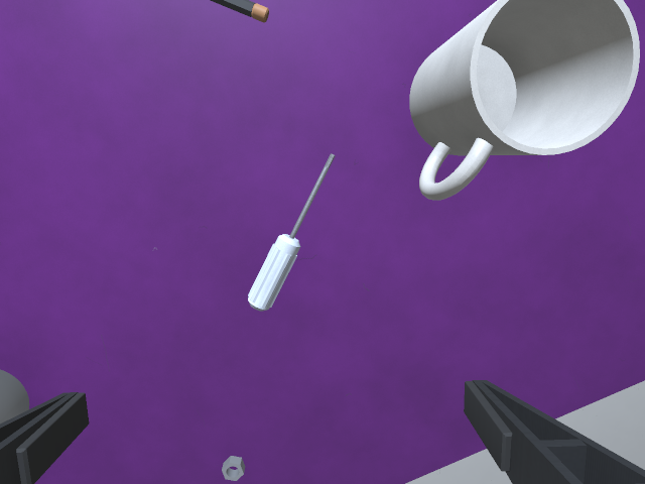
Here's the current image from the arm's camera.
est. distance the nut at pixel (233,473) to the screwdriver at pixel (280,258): 19.3 cm
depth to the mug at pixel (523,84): 27.7 cm
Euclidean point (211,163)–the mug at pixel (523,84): 22.3 cm
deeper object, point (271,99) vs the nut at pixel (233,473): the nut at pixel (233,473)
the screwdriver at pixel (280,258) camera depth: 29.1 cm
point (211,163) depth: 29.3 cm
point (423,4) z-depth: 27.8 cm
